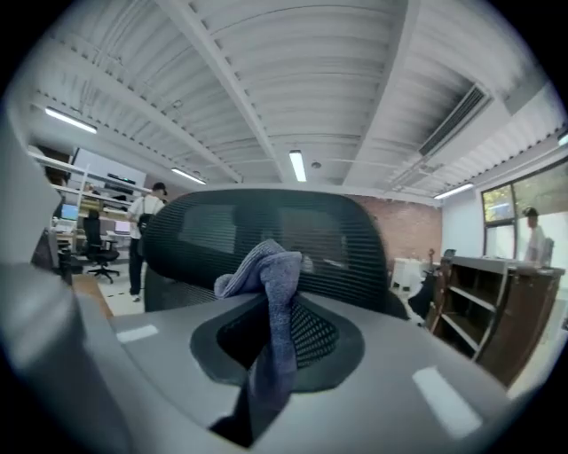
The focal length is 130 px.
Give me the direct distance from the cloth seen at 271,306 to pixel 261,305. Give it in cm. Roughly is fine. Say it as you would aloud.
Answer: one centimetre
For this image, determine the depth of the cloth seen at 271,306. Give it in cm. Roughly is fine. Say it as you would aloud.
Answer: nine centimetres
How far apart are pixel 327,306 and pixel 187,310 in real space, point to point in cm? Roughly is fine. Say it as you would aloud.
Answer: eight centimetres
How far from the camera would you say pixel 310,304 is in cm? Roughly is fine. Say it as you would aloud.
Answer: eight centimetres
